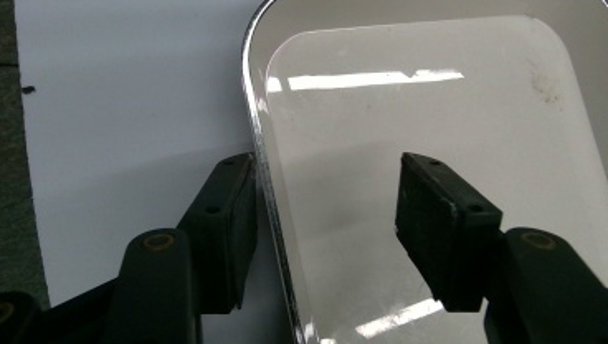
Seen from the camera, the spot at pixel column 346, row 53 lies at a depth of 0.13 meters.
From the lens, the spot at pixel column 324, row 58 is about 0.13 meters away.
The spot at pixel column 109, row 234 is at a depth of 0.11 meters.
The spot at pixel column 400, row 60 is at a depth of 0.14 meters.
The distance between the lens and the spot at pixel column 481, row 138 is 0.14 meters.
